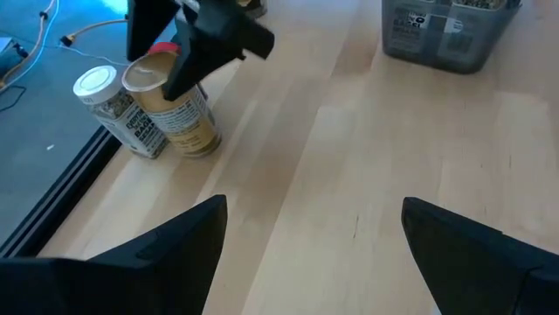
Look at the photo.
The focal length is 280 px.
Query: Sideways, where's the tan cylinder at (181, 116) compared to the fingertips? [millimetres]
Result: left 111 millimetres
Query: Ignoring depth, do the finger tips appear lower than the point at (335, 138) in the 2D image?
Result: yes
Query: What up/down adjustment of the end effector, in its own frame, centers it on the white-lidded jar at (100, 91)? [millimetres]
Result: up 26 millimetres
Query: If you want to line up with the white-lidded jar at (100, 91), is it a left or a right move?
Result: left
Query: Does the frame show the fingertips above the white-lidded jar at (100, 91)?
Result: no
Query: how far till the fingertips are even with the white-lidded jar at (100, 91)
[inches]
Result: 7.0 inches
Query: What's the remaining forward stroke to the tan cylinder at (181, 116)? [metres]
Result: 0.183 metres
